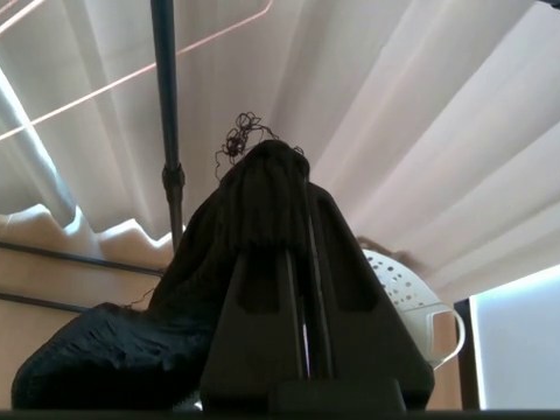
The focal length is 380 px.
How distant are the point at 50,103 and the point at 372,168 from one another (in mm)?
683

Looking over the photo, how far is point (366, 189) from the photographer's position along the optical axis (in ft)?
2.91

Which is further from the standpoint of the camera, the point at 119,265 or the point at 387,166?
the point at 119,265

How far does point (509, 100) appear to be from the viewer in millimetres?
616

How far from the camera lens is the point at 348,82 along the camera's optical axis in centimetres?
61.3

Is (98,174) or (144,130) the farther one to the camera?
(98,174)

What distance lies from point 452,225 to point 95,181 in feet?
3.18

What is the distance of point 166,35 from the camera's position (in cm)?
34.3

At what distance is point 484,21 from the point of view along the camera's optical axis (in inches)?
19.86

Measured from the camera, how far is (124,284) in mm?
1247

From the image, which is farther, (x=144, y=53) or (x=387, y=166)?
(x=387, y=166)

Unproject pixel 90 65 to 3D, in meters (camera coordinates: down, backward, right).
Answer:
(-0.268, -0.682, -0.352)

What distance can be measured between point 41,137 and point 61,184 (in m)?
0.33

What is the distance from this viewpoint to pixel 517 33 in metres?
0.51

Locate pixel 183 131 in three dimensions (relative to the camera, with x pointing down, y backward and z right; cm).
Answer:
(-17.1, -81.2, -21.0)

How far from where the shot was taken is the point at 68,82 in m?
0.72

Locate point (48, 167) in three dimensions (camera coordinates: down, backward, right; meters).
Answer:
(-0.117, -1.000, -0.634)

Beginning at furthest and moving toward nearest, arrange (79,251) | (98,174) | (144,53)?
(79,251) → (98,174) → (144,53)

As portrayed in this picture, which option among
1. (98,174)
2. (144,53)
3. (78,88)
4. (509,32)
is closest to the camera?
(509,32)

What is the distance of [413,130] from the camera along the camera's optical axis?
0.70 metres

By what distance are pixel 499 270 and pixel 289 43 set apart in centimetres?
97.8

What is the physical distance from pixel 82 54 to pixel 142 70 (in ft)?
0.42

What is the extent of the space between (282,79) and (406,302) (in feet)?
2.72
